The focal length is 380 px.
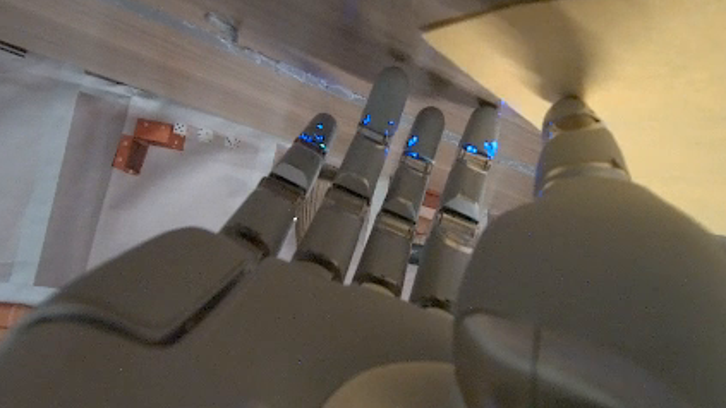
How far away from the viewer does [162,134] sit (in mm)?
401

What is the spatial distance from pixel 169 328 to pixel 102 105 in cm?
41.3

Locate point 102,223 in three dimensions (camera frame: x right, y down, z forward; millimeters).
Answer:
(-259, 18, 391)

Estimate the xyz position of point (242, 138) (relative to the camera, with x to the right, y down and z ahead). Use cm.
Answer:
(-12.5, -6.5, 40.4)

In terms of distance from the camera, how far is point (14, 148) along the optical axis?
36.7 centimetres

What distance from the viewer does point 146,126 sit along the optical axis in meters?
0.397

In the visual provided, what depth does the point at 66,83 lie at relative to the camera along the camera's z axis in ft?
1.230

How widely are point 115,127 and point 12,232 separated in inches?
4.94

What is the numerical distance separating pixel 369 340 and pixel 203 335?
0.026 meters

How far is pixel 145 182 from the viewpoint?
1.315ft

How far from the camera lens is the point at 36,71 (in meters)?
0.368

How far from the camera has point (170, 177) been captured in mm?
408

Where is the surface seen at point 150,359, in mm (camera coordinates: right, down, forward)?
(-30, 20, 56)

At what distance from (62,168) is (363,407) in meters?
0.439

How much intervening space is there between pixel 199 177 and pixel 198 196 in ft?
0.062

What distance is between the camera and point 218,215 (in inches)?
16.64

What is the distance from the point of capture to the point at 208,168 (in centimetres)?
41.8
